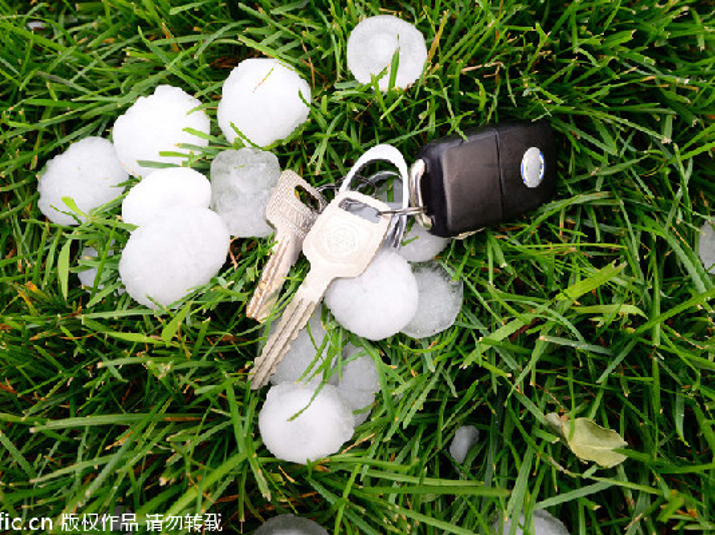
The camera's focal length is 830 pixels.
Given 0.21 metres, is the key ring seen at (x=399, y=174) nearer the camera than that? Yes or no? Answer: no
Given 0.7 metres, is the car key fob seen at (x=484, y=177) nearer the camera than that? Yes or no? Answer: yes
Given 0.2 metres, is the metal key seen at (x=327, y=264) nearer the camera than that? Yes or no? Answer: no
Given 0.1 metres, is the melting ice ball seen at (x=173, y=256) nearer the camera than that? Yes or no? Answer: no
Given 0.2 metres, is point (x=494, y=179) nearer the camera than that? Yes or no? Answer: no
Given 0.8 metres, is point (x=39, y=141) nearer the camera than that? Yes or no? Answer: yes
